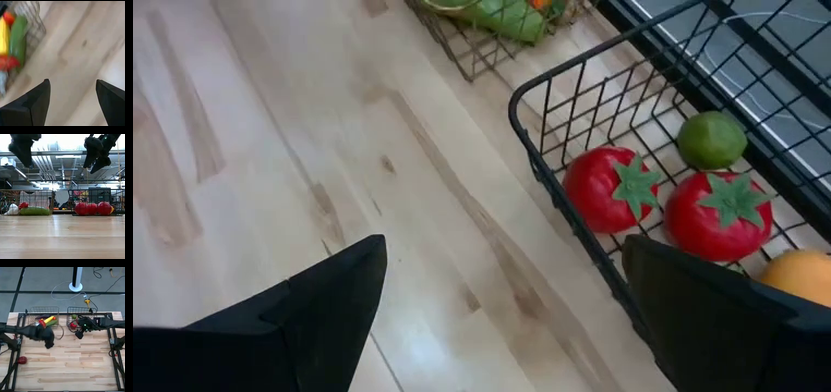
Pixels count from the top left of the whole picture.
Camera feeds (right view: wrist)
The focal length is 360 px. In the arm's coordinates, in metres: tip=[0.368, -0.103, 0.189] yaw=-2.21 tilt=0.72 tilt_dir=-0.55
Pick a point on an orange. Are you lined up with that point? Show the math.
Orange: at (795, 273)
Spot straight below the gripper: (509, 298)
Offset right in the image ≈ 0.199 m
Offset up in the image ≈ 0.014 m
Image right, in the arm's axes = (cos(yaw), sin(yaw)) = (cos(-2.21), sin(-2.21)) = (-0.597, -0.803)
Image up, in the arm's axes = (-sin(yaw), cos(yaw)) = (0.803, -0.597)
Move = offset right × image right + offset up × image up = 0.199 × (-0.597, -0.803) + 0.014 × (0.803, -0.597) = (-0.108, -0.168) m
New position = tip + move = (0.368, -0.103) + (-0.108, -0.168) = (0.260, -0.271) m
Length of the move = √((-0.108)² + (-0.168)²) = 0.200 m
Lined up (within 0.02 m)? 0.200 ≥ 0.02, so no
